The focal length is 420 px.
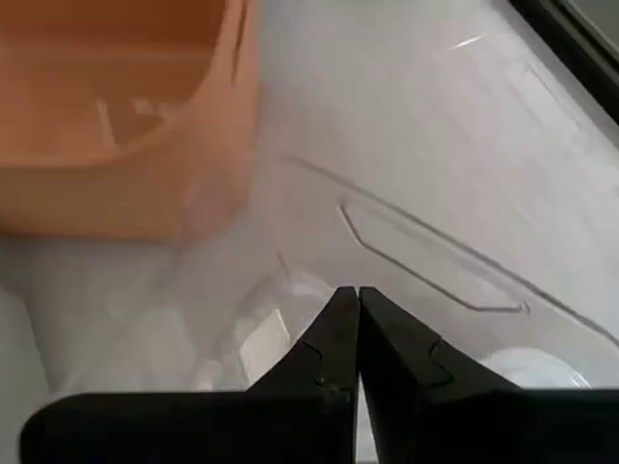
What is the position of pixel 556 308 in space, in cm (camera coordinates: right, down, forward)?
(14.0, 4.4, 23.0)

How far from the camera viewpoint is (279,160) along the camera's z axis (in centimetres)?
28.0

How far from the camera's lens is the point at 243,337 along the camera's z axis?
237 mm

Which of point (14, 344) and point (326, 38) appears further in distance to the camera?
point (326, 38)

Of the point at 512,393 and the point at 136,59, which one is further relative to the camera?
the point at 136,59

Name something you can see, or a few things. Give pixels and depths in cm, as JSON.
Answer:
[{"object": "silver-white lid", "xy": [535, 374], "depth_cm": 21.8}]

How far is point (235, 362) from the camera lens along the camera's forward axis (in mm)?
232

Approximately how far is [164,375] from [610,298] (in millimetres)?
255

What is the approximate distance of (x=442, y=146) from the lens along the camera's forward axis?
0.904 ft

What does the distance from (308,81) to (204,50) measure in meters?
0.079

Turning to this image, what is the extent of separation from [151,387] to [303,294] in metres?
0.097

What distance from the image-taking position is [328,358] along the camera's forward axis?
0.218 ft

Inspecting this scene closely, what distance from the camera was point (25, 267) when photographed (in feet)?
0.862

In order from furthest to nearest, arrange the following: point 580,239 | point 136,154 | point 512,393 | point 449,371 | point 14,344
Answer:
point 580,239 → point 14,344 → point 136,154 → point 449,371 → point 512,393

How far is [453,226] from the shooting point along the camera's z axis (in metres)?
0.253

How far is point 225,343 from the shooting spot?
0.236m

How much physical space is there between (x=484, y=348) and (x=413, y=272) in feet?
0.185

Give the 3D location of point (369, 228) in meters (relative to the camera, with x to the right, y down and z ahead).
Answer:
(0.037, -0.002, 0.256)
